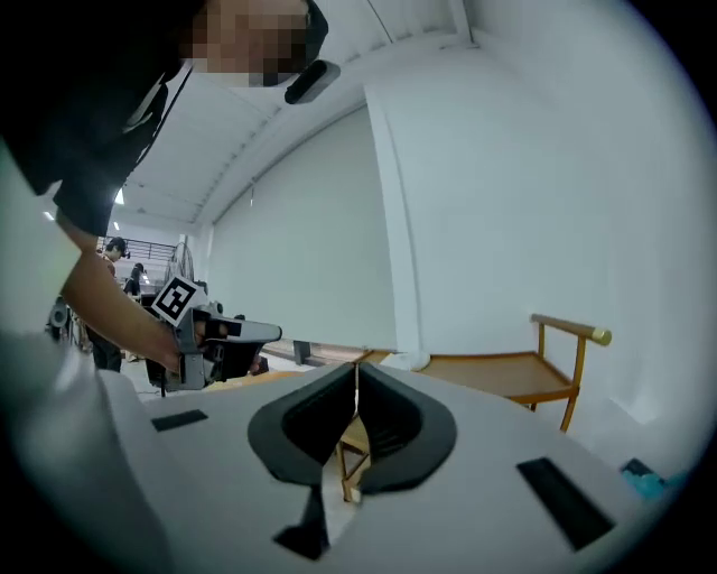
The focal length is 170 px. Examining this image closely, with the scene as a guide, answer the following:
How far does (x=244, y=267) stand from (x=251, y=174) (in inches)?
45.13

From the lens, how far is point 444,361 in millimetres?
504

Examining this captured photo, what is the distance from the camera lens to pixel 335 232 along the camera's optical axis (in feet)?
3.397

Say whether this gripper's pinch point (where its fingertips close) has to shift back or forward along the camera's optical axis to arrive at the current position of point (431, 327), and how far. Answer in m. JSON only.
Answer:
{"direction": "forward", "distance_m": 0.505}

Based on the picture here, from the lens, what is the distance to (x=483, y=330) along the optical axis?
519mm

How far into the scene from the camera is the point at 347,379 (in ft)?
0.297

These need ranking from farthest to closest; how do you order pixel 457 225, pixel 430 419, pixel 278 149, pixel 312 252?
1. pixel 278 149
2. pixel 312 252
3. pixel 457 225
4. pixel 430 419

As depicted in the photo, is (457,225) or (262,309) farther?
(262,309)

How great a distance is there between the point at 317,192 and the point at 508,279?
125.4 cm

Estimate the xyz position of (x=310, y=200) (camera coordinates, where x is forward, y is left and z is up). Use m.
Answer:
(1.173, 0.368, 0.620)

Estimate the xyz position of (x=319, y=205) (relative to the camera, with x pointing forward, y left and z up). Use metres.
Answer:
(1.124, 0.284, 0.546)

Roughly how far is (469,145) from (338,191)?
80.6 centimetres

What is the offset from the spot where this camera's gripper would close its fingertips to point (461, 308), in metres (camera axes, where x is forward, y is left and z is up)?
(0.459, -0.378, -0.043)

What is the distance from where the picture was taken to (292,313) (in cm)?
117.9

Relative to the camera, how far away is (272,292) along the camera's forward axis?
4.346ft

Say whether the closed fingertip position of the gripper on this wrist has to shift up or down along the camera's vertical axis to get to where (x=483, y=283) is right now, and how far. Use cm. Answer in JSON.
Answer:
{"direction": "up", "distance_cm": 5.1}

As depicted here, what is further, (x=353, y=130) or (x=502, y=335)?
(x=353, y=130)

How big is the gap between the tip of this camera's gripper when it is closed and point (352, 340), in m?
0.858

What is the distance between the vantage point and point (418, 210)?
2.171ft

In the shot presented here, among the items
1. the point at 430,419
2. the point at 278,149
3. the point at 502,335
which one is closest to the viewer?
the point at 430,419

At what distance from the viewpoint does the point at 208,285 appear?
2287 millimetres

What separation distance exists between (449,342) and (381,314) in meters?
0.366

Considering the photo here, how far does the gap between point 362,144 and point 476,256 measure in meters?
1.067

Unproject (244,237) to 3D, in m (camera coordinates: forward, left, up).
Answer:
(1.679, 1.309, 0.518)

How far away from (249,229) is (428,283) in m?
1.890

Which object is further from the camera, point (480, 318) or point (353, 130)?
point (353, 130)

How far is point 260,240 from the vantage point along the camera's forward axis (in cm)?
148.3
